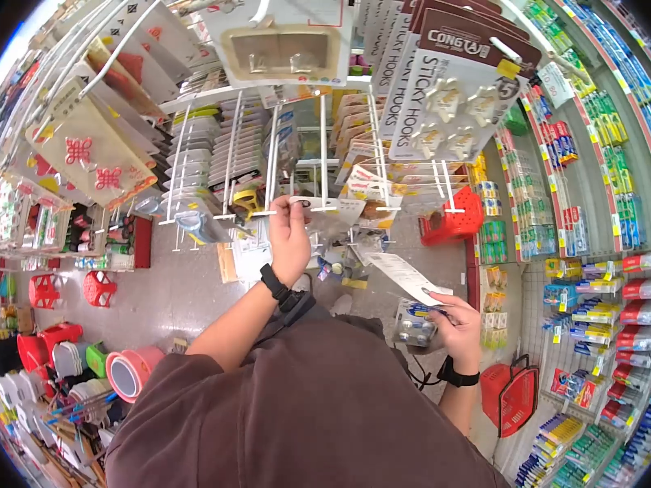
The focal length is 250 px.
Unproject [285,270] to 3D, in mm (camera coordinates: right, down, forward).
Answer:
(-64, 41, 392)

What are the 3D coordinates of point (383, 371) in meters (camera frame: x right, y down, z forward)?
(0.081, 0.179, 0.312)

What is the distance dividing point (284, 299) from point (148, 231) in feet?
5.357

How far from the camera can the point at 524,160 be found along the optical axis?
38.92 inches

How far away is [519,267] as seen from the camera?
4.527 ft

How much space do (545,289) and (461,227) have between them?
2.036 ft

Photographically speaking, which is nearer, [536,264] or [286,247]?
[286,247]

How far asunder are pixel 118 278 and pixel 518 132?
10.379 ft

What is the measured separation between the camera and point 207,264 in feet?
5.088

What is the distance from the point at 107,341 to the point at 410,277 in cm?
239.8

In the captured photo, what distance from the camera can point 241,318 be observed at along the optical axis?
0.378 metres

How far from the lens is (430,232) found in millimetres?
1457

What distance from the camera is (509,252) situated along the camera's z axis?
1.311m

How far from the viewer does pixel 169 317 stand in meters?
1.505

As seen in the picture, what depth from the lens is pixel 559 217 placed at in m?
0.754

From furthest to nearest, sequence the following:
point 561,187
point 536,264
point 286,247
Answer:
1. point 536,264
2. point 561,187
3. point 286,247

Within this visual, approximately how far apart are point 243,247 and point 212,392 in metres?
1.043

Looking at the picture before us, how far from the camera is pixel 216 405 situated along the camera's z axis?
0.192 m

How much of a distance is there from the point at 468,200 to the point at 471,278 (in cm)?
56.1

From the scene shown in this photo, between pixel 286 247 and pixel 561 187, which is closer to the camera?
pixel 286 247

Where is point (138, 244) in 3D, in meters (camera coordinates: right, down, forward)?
(-1.299, -0.007, 1.390)

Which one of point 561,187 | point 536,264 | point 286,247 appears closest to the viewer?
point 286,247
